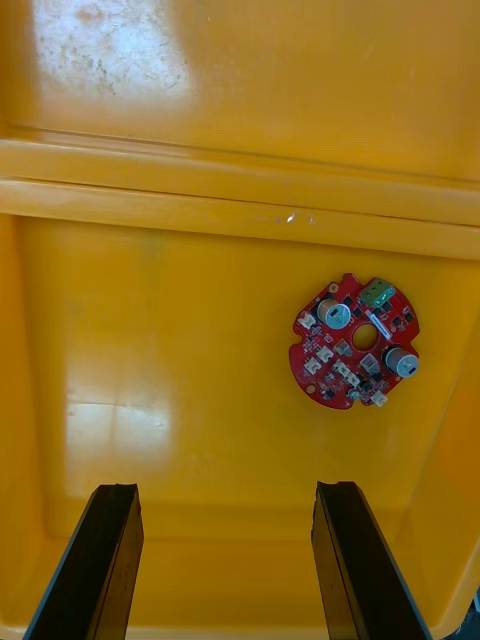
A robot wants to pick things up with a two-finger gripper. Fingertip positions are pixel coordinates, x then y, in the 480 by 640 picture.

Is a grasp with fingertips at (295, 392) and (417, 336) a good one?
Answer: Yes

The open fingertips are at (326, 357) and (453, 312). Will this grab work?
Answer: No

